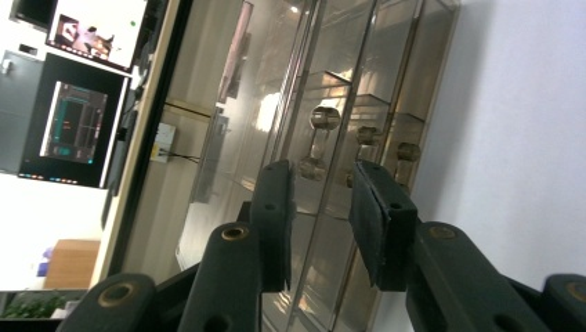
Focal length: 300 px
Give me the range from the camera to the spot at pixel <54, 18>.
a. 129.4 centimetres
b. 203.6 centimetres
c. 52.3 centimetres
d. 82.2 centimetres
a
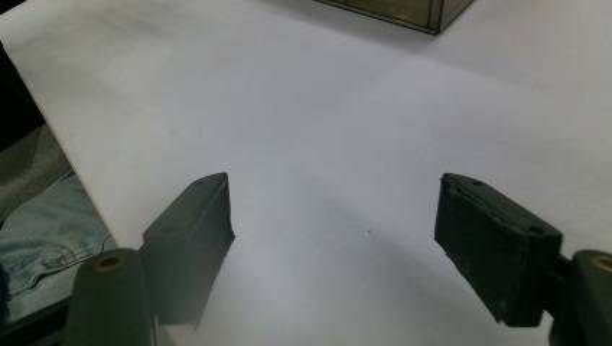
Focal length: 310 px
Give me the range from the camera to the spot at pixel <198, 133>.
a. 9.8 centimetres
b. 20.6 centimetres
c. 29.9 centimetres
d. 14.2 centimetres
b
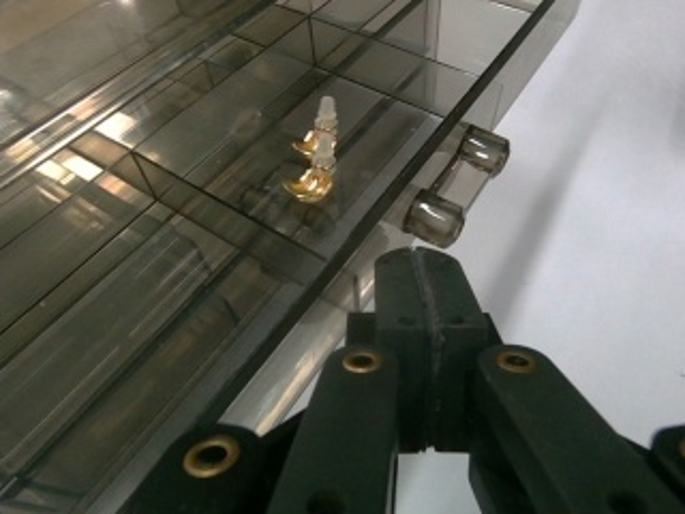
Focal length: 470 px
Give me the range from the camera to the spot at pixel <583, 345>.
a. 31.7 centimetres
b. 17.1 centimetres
b
